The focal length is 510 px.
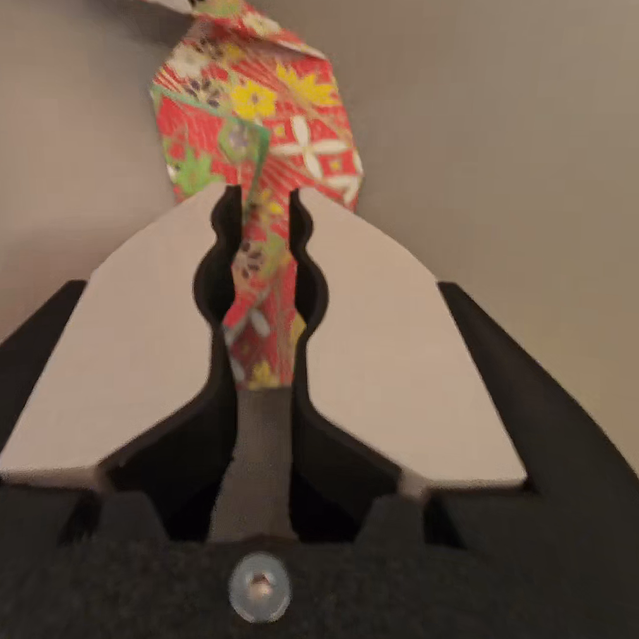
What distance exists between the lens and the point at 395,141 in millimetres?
174

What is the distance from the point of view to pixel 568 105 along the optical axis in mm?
175

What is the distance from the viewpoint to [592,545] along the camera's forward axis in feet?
0.21

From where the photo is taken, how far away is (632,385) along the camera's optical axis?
0.17 meters

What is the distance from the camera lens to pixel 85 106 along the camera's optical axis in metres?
0.17

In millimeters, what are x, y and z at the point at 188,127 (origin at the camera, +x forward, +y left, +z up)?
(168, 47, 69)

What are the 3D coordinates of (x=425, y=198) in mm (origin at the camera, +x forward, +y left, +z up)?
(172, -35, 43)

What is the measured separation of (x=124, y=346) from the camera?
3.10 inches

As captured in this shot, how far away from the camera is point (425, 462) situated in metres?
0.07

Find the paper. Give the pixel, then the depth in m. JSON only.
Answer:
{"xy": [264, 114], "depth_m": 0.173}

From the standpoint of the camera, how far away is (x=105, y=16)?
0.570 ft
